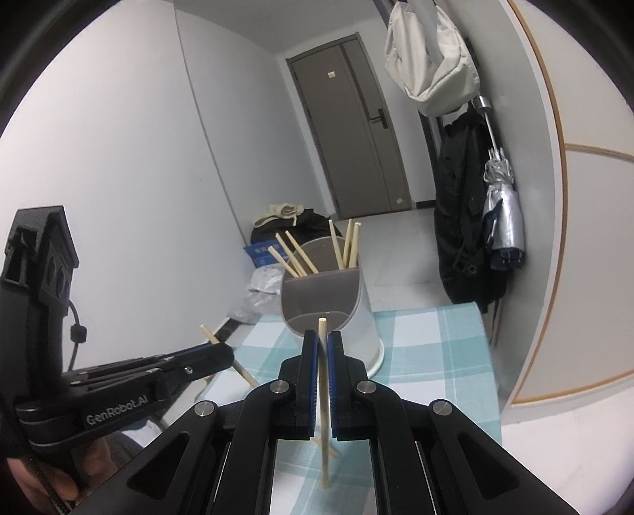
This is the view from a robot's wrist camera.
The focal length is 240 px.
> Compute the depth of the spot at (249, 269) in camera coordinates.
Roughly 1500 millimetres.
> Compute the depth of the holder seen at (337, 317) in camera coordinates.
Roughly 274 millimetres.
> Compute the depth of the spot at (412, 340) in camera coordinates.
Roughly 347 millimetres.
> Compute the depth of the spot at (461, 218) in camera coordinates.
Roughly 432 millimetres.
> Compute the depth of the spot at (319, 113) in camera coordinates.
Roughly 2175 millimetres.
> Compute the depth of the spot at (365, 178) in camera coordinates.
Roughly 2413 millimetres.
